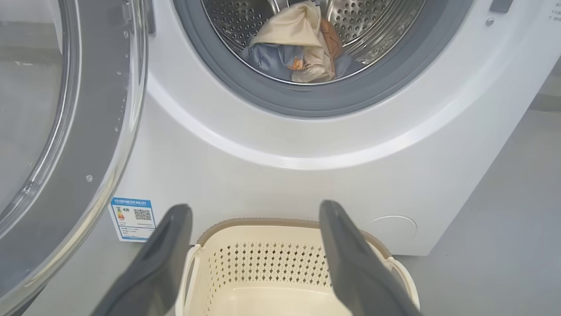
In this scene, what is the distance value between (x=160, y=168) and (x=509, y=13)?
0.46 metres

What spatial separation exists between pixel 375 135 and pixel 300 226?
0.17 m

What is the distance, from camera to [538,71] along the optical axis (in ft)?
1.26

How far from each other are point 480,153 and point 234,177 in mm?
344

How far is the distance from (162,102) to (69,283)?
35.0cm

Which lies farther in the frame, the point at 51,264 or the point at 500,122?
the point at 500,122

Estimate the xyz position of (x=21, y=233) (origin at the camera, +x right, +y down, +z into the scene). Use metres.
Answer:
(-0.165, 0.048, 0.194)

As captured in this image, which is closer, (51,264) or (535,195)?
(51,264)

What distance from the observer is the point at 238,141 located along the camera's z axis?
0.45 m

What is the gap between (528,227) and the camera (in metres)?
0.73

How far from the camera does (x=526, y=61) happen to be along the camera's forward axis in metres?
0.37

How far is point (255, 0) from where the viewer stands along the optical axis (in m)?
0.61

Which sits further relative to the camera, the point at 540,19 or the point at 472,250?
the point at 472,250

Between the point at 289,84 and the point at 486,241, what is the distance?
1.789 feet

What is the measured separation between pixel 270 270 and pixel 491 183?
65.4 centimetres

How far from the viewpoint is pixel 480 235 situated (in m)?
0.69

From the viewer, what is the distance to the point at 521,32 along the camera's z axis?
360 mm

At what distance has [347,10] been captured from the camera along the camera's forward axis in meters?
0.64

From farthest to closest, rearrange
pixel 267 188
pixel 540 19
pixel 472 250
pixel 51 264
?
pixel 472 250 > pixel 267 188 > pixel 540 19 > pixel 51 264

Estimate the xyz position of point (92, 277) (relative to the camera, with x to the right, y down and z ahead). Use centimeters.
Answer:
(-30.8, 19.7, 51.3)

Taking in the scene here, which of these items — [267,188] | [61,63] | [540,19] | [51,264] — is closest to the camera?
[51,264]

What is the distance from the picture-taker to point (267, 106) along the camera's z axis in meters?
0.41

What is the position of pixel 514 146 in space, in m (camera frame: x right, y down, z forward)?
(0.719, -0.035, 1.018)
